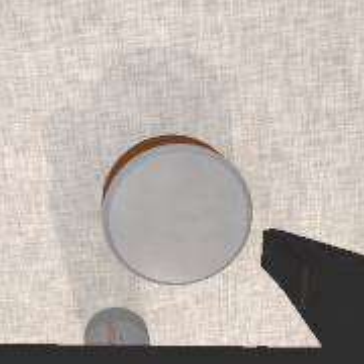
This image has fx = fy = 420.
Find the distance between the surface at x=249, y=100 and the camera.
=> 27 centimetres
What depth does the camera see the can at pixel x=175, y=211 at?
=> 24 centimetres
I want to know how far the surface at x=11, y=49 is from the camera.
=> 23 centimetres
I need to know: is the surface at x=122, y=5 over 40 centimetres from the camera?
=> No
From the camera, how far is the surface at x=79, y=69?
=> 24 centimetres
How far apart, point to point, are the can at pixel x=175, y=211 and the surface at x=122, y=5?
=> 12 centimetres
